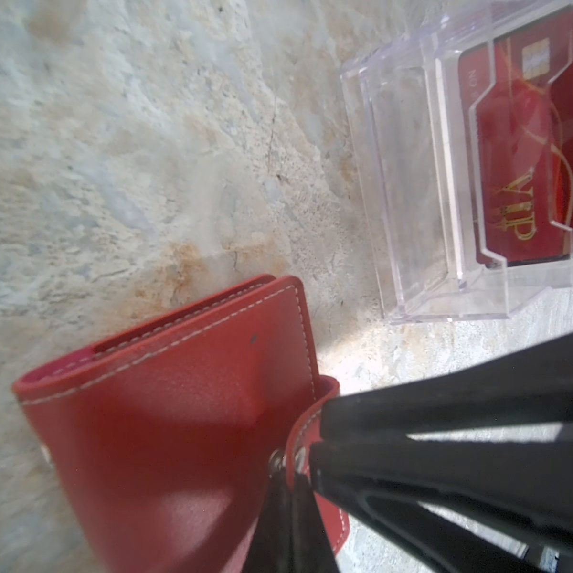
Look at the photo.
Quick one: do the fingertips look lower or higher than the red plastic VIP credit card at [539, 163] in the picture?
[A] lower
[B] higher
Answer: A
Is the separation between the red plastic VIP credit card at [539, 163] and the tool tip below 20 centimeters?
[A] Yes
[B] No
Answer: A
